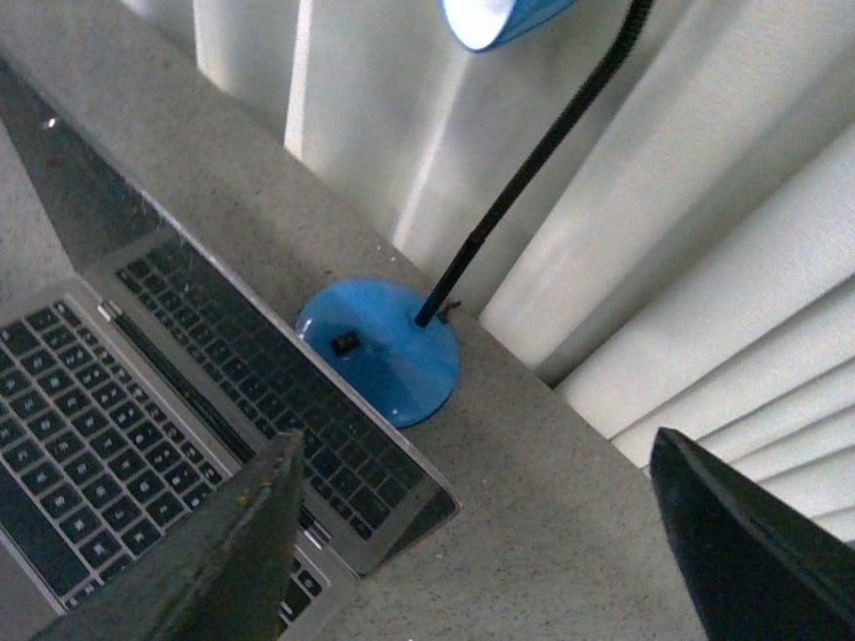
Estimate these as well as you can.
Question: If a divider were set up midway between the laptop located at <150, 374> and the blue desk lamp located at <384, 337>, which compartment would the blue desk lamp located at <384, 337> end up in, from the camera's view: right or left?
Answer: Right.

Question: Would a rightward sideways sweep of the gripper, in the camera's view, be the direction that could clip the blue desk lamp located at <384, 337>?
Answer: No.

